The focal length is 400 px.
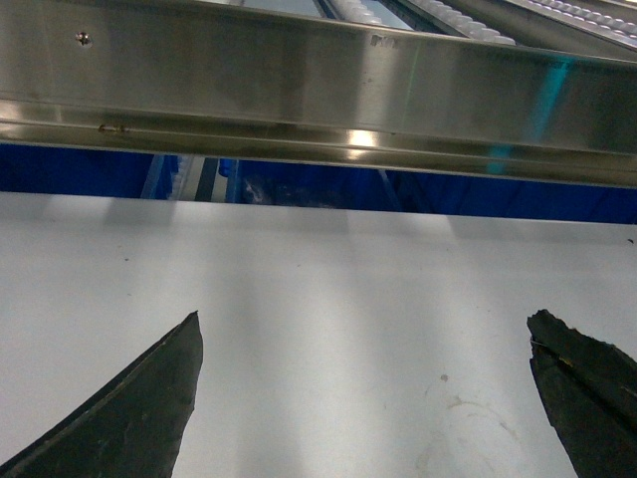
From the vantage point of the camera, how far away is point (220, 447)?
9.43 inches

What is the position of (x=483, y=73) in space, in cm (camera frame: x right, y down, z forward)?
(10.6, -11.9, 27.2)

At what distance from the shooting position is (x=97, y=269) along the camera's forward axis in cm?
30.8

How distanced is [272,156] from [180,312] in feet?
0.436

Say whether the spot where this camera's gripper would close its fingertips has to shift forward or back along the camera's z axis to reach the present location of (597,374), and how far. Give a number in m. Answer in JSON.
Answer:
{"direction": "back", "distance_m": 0.023}

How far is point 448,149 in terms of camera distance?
0.322 m

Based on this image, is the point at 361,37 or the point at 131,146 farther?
the point at 131,146

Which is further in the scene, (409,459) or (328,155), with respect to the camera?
(328,155)

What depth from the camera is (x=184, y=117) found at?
0.280m

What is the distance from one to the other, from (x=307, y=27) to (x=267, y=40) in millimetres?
25

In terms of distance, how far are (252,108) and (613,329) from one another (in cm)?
35.4

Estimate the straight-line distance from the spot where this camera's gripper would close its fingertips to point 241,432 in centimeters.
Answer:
18.2

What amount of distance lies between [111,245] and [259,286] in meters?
0.124

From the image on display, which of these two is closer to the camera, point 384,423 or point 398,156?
point 384,423

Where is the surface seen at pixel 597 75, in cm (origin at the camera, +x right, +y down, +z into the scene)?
(19.0, -12.2, 28.2)

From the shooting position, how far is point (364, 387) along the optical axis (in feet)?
0.914

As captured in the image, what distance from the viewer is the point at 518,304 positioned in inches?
13.88

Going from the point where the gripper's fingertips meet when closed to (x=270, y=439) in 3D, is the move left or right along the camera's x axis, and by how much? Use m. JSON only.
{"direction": "left", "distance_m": 0.043}

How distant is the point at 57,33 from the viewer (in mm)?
226

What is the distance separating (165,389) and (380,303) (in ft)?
0.852

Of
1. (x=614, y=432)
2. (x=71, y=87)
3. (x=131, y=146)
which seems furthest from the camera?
(x=131, y=146)

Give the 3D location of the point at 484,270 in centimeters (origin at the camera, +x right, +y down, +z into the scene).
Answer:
(14.6, 2.0, 37.3)

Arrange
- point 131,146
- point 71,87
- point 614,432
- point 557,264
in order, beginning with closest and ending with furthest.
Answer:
point 614,432, point 71,87, point 131,146, point 557,264

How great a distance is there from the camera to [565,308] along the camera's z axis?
35.8cm

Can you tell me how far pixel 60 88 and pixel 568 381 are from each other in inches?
11.65

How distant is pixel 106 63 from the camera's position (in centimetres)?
23.9

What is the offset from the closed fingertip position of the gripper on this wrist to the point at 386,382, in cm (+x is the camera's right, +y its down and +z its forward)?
(3.3, 7.2, 18.3)
